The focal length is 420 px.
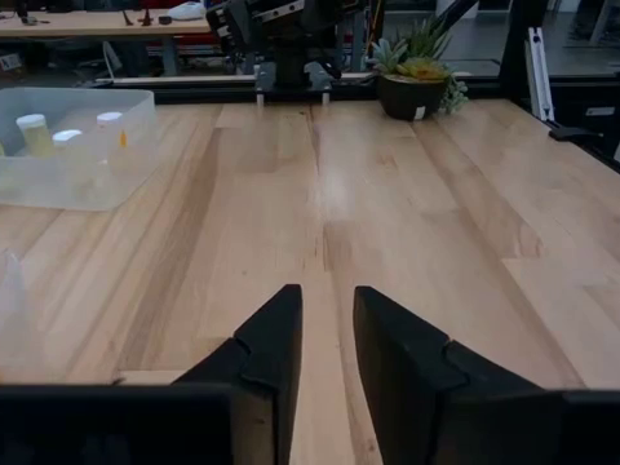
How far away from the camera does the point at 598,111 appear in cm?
72.9

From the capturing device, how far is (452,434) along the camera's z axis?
5.6 cm

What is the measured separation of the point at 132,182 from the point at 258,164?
0.468 feet

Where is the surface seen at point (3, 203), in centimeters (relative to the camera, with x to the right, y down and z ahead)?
(-31.2, -3.0, 41.1)

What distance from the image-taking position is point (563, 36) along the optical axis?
4985mm

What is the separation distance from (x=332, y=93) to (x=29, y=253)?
51.4 cm

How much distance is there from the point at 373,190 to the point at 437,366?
1.267 ft

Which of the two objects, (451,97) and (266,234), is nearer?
(266,234)

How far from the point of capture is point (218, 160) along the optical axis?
0.50m

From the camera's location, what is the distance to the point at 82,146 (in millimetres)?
368

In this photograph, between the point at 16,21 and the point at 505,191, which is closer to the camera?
the point at 505,191

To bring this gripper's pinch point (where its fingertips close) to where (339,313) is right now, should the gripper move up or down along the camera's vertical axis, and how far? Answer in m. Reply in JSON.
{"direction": "down", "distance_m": 0.036}

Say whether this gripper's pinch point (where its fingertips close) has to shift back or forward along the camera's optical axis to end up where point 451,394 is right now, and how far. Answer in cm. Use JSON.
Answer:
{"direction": "back", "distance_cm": 5.2}

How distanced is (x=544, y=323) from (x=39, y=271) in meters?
0.38

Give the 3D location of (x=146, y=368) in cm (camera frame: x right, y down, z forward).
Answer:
(-10.0, 8.3, 24.9)

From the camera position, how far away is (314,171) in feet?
1.58

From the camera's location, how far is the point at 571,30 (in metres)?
4.96

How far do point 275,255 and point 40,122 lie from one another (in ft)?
0.99

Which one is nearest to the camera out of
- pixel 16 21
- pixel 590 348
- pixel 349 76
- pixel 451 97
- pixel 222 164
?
pixel 590 348

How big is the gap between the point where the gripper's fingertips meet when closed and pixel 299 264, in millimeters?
229

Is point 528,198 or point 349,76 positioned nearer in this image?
point 528,198

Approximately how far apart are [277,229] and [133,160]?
17.9 cm

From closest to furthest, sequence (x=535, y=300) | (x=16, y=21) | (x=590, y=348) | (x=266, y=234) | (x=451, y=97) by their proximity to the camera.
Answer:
(x=590, y=348) < (x=535, y=300) < (x=266, y=234) < (x=451, y=97) < (x=16, y=21)

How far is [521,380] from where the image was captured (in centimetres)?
6.2

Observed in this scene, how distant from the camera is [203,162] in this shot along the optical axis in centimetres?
49.9

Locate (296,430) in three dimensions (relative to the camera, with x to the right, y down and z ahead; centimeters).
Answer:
(-0.7, 10.5, 21.9)

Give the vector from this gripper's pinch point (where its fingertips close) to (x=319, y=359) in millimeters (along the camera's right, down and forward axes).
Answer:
(-1, 58, 149)
